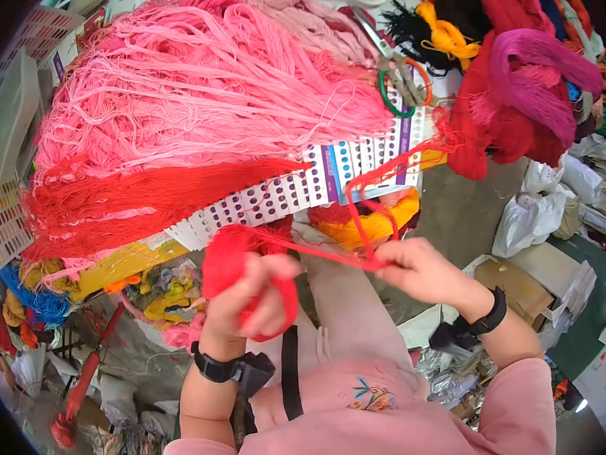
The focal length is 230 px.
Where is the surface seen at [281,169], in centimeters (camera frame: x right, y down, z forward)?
(-3.3, -8.7, 34.5)

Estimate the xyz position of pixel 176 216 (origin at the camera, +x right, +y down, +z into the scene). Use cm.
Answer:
(-20.8, -1.7, 34.2)

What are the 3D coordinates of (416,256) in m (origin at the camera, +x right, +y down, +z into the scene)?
(0.111, 0.028, 0.208)

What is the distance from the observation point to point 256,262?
0.187 metres

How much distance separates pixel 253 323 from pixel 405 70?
427 millimetres

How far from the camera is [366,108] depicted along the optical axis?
0.310 metres

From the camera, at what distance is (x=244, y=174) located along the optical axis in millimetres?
331

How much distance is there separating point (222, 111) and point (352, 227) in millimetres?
575

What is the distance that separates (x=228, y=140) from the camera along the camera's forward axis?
290mm

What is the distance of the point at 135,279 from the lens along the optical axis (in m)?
0.685

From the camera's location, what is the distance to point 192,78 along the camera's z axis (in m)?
0.224

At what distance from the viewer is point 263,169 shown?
0.334 metres

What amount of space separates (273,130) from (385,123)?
7.15 inches

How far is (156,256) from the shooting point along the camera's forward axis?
15.02 inches

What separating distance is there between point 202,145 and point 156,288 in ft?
3.086

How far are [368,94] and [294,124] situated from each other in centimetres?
12.5

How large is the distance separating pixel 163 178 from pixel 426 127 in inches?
17.82

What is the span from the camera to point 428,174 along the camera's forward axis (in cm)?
103.9
